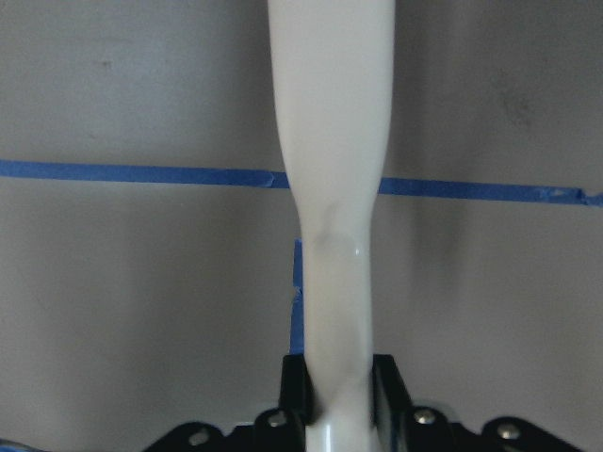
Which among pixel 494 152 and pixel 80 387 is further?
pixel 80 387

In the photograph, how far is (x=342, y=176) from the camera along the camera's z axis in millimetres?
144

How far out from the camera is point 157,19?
0.713 feet

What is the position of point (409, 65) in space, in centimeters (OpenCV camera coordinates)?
(5.3, -8.2, 22.1)

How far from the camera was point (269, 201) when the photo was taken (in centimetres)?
25.4

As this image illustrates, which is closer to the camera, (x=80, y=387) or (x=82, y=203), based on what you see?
(x=82, y=203)

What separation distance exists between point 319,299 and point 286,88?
7.1 centimetres

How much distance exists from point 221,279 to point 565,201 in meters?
0.208

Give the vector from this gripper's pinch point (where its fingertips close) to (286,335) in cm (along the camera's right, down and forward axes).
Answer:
(-2.4, 1.5, 13.2)

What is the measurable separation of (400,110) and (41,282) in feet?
0.814

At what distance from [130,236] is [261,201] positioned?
85 mm

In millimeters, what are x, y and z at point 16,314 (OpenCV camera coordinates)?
(-195, 58, 295)

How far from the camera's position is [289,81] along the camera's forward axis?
0.142m

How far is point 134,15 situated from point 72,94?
5.5cm

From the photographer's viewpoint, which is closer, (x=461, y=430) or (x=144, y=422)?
(x=461, y=430)

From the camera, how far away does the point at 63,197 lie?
25.9 cm

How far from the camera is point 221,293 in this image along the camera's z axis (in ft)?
0.921

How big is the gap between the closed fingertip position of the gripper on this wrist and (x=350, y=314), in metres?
0.033

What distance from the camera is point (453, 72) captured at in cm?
22.1

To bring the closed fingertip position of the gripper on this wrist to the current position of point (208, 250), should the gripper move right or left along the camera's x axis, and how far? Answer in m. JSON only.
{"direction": "left", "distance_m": 0.071}

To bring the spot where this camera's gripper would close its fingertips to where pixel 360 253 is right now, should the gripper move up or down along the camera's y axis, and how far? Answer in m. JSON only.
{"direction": "up", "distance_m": 0.049}

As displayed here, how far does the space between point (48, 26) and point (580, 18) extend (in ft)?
0.864

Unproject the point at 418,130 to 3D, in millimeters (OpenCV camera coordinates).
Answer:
(61, -52, 234)

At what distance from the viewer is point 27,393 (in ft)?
1.058

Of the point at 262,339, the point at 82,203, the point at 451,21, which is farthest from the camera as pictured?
the point at 262,339

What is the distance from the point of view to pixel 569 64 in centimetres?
21.7

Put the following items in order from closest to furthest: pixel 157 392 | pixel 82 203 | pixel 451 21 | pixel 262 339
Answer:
1. pixel 451 21
2. pixel 82 203
3. pixel 262 339
4. pixel 157 392
